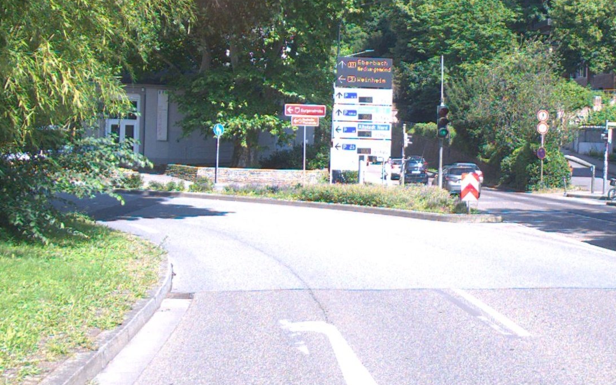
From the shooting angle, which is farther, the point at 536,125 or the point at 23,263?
the point at 536,125

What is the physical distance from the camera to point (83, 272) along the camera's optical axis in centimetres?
1061

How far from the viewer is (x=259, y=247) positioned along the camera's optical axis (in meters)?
17.2

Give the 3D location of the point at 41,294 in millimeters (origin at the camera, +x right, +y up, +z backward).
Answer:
(-2509, -918, -8946)

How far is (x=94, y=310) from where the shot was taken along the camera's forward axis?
854 centimetres

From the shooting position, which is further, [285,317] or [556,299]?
[556,299]

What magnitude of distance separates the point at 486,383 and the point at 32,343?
324 centimetres

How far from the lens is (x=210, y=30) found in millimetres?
23736

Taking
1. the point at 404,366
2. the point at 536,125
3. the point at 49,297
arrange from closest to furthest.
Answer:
the point at 404,366, the point at 49,297, the point at 536,125

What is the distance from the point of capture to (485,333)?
830cm

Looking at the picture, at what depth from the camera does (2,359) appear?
6306 millimetres

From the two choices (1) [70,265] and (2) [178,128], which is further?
(2) [178,128]

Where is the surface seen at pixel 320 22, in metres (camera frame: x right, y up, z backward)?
(0.73, 9.30, -52.60)

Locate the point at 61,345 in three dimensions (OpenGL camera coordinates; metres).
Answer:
(-1.78, -1.06, -6.87)

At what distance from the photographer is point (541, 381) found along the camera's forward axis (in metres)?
6.42

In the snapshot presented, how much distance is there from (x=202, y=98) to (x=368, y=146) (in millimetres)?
23767

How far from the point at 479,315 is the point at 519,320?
465mm

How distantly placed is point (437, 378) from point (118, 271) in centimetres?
552

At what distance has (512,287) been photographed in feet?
37.1

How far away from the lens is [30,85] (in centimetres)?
1247

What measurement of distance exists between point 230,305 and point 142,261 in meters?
3.23

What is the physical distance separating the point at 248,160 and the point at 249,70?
19.5 feet

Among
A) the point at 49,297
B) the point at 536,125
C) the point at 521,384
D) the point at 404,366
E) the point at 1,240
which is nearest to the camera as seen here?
the point at 521,384
